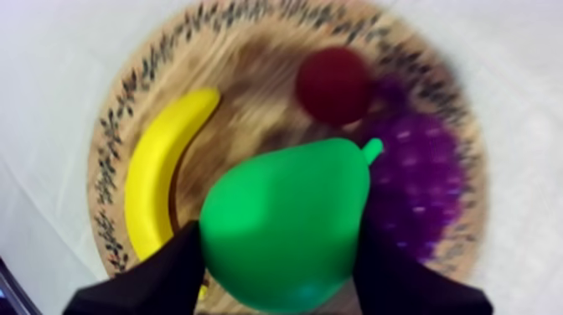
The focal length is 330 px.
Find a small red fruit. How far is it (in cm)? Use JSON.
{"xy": [334, 83], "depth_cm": 17.5}
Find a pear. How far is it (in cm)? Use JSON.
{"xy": [285, 219], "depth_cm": 10.6}
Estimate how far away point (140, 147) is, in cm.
19.9
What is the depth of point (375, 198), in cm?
16.6
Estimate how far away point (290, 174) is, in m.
0.116
